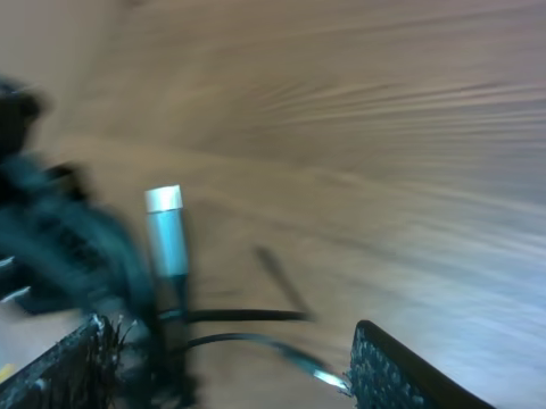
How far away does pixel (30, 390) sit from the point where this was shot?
The distance between the lens and pixel (30, 390) is 5.6 cm.

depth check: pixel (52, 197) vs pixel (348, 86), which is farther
Out of pixel (52, 197) and pixel (348, 86), the one further from the camera is pixel (348, 86).

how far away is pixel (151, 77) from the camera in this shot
The camera sees pixel (151, 77) at a depth of 70.4 cm.

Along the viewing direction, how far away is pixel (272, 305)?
The depth at pixel (272, 305) is 39.3 cm.

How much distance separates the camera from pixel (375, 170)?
The estimated depth of pixel (375, 170) from the camera is 39.9 cm.

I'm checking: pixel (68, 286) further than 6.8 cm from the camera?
Yes.

